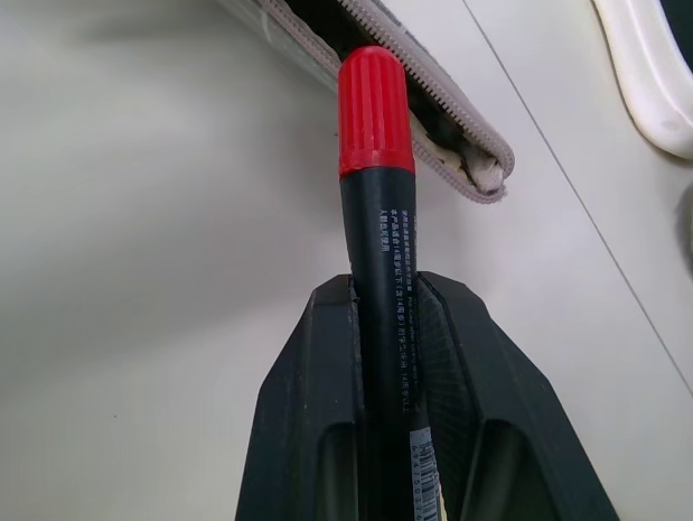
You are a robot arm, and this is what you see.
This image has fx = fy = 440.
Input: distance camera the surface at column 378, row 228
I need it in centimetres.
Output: 8.8 cm
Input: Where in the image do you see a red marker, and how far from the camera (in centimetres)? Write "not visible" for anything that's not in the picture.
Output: column 376, row 118, 9.3 cm
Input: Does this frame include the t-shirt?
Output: no
